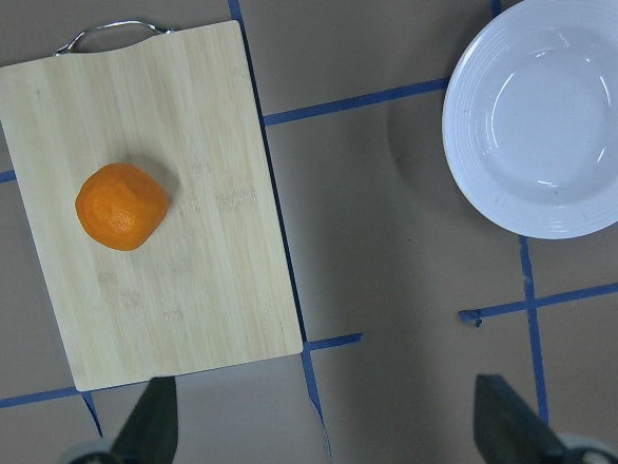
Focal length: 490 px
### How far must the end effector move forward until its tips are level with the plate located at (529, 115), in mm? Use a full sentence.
The approach depth from the fingertips to the plate located at (529, 115) is about 327 millimetres.

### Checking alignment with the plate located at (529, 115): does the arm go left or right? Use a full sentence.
To bring the tool in line with the plate located at (529, 115), nudge it right.

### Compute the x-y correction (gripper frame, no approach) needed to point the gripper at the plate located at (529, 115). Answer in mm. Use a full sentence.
In the gripper's own frame, pointing the fingers straight at the plate located at (529, 115) calls for a shift of 222 millimetres to the right and 115 millimetres up.

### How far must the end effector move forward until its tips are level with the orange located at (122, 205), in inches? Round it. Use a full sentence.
The remaining forward travel before the fingers are even with the orange located at (122, 205) is 10 inches.

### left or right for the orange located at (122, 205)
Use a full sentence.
To bring the tool in line with the orange located at (122, 205), nudge it left.

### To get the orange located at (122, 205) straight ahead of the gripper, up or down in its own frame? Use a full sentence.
In gripper coordinates, pointing straight at the orange located at (122, 205) requires the gripper to move up.

